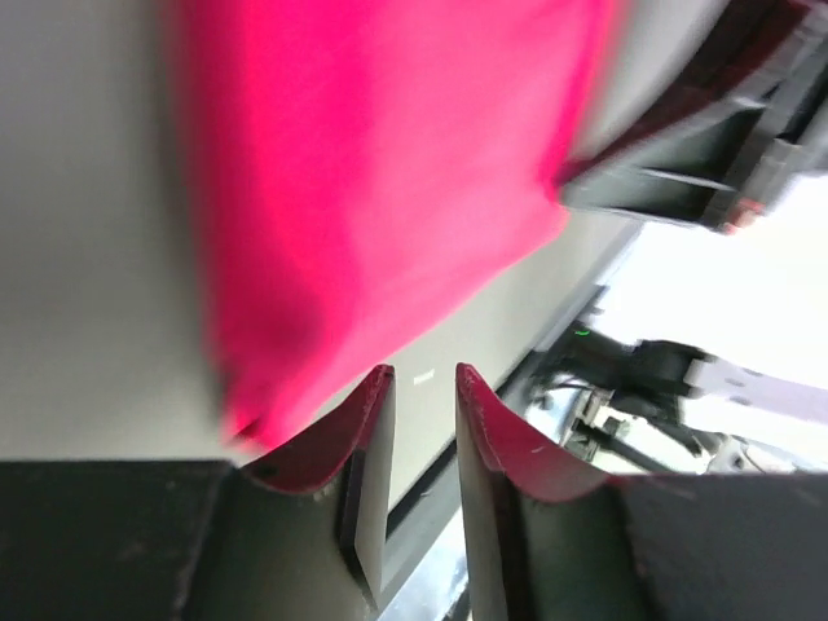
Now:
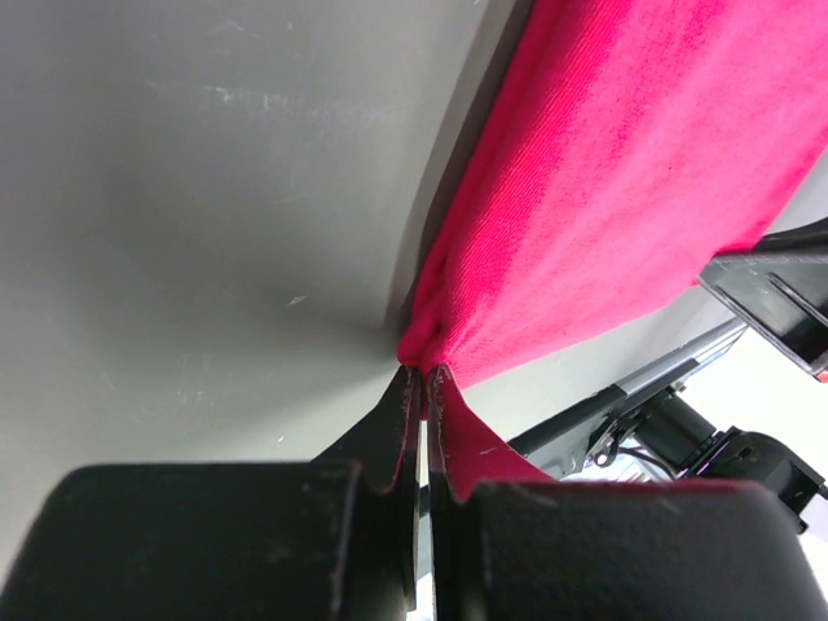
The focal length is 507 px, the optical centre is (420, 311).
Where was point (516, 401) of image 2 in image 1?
[418, 447]
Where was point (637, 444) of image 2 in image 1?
[568, 379]
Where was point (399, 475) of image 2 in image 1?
on the gripper
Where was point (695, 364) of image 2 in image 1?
[600, 291]
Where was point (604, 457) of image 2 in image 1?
[545, 400]
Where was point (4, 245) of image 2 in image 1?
out of view
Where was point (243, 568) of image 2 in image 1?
on the gripper
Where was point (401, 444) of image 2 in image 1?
on the gripper
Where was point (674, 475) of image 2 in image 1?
on the gripper
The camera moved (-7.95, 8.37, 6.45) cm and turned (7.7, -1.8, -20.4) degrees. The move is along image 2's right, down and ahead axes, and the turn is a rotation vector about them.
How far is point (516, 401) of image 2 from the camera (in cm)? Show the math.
Match in image 1: (418, 447)
Lens distortion: small
With the camera's turn undone = (418, 447) rotated by (-7.7, 1.8, 20.4) degrees = (372, 515)
Shift in x = 372 - 516 = -144 px
Pixels from centre = 372 - 420 = -48 px
Depth = (focal length * move right - pixels from centre * move ahead) / shift = (507 * (-7.95) - (-48) * 6.45) / (-144) = (-4030.65 - (-309.6)) / (-144) = -3721.05 / (-144) = 25.8 cm
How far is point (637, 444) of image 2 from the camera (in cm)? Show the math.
Match in image 1: (568, 379)
Lens distortion: small
With the camera's turn undone = (568, 379) rotated by (-7.7, 1.8, 20.4) degrees = (544, 503)
Shift in x = 544 - 637 = -93 px
Pixels from centre = 544 - 420 = 124 px
Depth = (focal length * move right - pixels from centre * move ahead) / shift = (507 * (-7.95) - 124 * 6.45) / (-93) = (-4030.65 - 799.8) / (-93) = -4830.45 / (-93) = 51.9 cm
